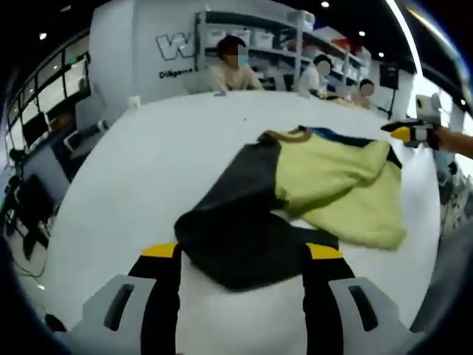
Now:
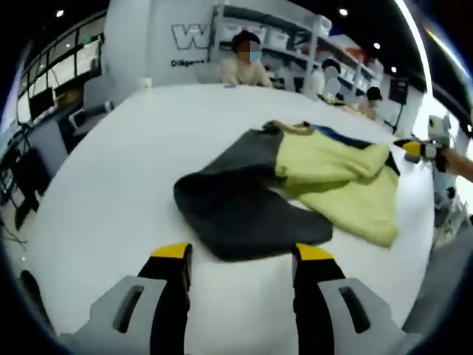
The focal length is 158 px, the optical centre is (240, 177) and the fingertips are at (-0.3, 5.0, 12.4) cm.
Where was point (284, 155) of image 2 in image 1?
[284, 171]
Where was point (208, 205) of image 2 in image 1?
[211, 242]
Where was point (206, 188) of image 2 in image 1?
[208, 224]
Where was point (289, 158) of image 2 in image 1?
[288, 174]
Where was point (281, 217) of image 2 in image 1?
[285, 242]
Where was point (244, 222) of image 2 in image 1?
[250, 254]
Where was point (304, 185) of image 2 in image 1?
[307, 202]
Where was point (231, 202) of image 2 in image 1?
[235, 235]
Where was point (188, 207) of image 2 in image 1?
[191, 246]
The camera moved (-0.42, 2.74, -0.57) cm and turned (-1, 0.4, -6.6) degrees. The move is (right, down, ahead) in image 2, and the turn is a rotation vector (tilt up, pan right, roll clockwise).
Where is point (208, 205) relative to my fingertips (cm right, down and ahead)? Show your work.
Same point in image 1: (211, 242)
Lens distortion: too large to triangulate
Estimated depth ≈ 14.9 cm
Right of the camera = (x - centre x) · depth / focal length = (208 - 240) · 14.9 / 158 = -3.0 cm
Down from the camera = (y - centre y) · depth / focal length = (205 - 177) · 14.9 / 158 = 2.6 cm
From the fingertips = (right, down, depth) - fingertips = (-3.0, 2.6, 14.9) - (-0.3, 5.0, 12.4) = (-2.7, -2.4, 2.5) cm
Between the fingers? no
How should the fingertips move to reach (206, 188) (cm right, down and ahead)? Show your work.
Same point in image 1: (208, 224)
Lens distortion: small
Corrected for the turn = (208, 224) rotated by (1, -0.4, 6.6) degrees = (202, 217)
Disparity in y = 217 - 188 = 29 px
Pixels from centre = 217 - 177 = 40 px
Depth = (focal length · move down - pixels from centre · move ahead) / disparity = (158 · 2.74 - 40 · (-0.57)) / 29 = (432.92 - (-22.8)) / 29 = 455.72 / 29 = 15.7 cm
Right of the camera = (x - centre x) · depth / focal length = (206 - 240) · 15.7 / 158 = -3.4 cm
Down from the camera = (y - centre y) · depth / focal length = (188 - 177) · 15.7 / 158 = 1.1 cm
From the fingertips = (right, down, depth) - fingertips = (-3.4, 1.1, 15.7) - (-0.3, 5.0, 12.4) = (-3.1, -3.9, 3.3) cm
Between the fingers? no
